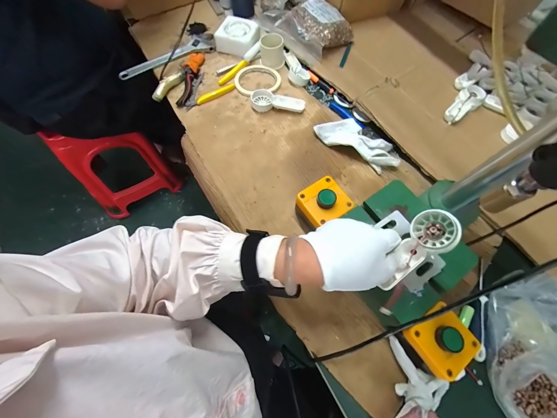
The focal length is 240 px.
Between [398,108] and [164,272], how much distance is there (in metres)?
0.539

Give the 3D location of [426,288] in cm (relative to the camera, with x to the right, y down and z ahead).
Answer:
(19.7, 10.5, 32.5)

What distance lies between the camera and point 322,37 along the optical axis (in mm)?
536

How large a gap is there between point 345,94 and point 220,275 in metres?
0.458

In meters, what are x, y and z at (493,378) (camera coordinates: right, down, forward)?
(0.286, 0.226, 0.325)

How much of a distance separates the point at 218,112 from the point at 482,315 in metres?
0.575

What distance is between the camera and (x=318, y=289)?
38.6cm

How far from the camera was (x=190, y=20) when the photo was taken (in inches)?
23.55

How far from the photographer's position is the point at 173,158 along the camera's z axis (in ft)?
3.714

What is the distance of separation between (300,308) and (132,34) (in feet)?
2.551

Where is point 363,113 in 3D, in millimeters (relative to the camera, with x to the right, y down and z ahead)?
(175, -197, 503)

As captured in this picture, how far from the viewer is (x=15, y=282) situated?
0.175 meters

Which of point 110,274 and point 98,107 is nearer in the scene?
point 110,274

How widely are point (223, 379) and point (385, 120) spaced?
20.40 inches

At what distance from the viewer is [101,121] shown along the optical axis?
71.1 cm

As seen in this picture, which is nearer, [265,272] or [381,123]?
[265,272]

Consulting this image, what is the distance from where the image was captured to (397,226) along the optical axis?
0.350 m

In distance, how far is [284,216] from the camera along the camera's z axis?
1.382ft

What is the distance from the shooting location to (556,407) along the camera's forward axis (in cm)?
31.1

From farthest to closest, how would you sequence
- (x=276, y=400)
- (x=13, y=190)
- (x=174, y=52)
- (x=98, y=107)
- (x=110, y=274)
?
(x=13, y=190)
(x=98, y=107)
(x=174, y=52)
(x=276, y=400)
(x=110, y=274)

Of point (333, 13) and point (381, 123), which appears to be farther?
point (333, 13)

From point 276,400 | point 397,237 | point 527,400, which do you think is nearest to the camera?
point 397,237

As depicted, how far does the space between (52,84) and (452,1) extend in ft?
3.421
